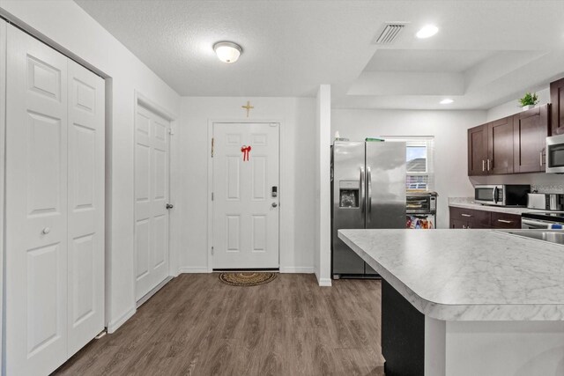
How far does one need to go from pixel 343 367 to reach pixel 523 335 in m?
1.40

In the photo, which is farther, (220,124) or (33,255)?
(220,124)

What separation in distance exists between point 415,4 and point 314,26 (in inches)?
27.5

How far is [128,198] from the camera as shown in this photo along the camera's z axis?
2.52 metres

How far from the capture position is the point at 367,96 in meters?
3.79

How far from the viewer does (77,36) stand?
190cm

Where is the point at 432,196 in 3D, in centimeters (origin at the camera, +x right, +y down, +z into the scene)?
(228, 13, 434)

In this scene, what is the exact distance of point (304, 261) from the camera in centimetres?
389

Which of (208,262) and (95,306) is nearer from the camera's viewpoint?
(95,306)

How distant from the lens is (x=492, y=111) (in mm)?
4395

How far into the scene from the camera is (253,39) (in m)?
2.36

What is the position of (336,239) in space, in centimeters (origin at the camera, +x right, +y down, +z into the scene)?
(68, 64, 360)

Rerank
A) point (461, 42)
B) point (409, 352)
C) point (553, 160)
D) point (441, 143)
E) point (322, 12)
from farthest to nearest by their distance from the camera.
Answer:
point (441, 143) > point (553, 160) > point (461, 42) > point (322, 12) > point (409, 352)

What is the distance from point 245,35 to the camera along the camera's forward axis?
2.30m

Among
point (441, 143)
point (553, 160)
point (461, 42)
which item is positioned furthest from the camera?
point (441, 143)

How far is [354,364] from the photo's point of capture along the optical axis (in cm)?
186

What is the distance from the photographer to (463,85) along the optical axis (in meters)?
3.78

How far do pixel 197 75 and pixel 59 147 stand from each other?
1.73 metres

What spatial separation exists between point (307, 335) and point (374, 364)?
1.78ft

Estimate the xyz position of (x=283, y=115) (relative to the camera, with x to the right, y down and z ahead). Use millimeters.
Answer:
(18, -982, 3885)

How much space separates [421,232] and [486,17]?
5.53 ft

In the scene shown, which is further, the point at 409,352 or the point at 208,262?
the point at 208,262

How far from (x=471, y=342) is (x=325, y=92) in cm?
311
